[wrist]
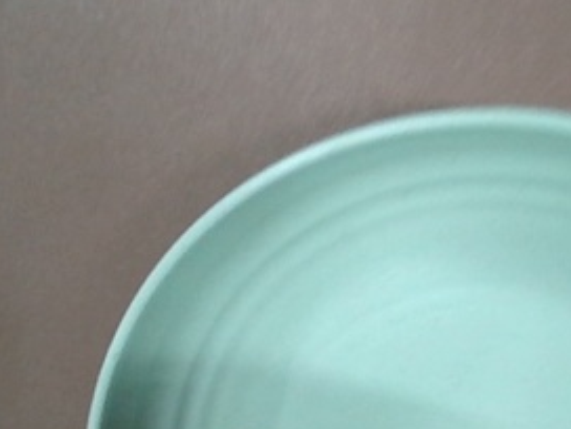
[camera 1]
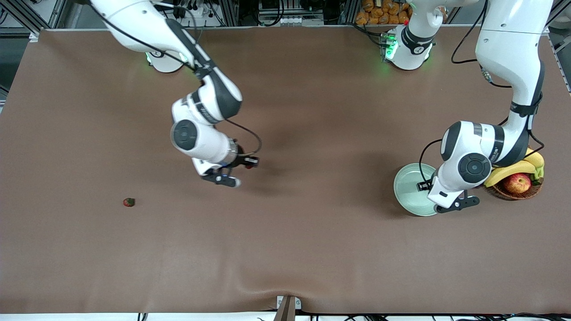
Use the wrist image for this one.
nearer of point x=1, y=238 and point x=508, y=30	point x=508, y=30
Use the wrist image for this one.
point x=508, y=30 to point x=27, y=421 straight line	0.170 m
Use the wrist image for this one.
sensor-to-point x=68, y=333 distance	0.232 m
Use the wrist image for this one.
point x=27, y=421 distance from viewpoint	0.240 m
